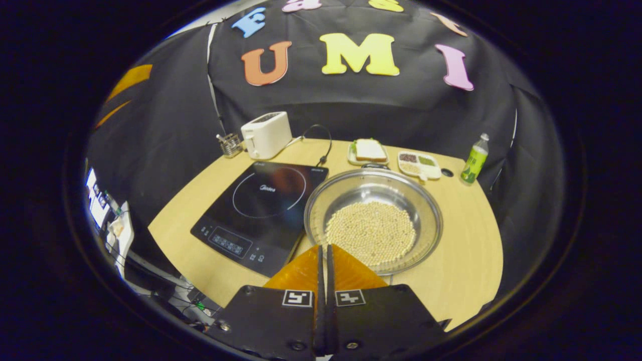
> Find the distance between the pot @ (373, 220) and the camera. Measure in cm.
34.2 cm
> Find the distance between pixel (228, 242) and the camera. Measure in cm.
26.2 cm
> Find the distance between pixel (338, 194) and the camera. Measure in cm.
37.2 cm
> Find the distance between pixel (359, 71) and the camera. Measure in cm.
54.3 cm
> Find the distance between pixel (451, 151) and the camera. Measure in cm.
63.8 cm
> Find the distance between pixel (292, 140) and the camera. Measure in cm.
74.4 cm
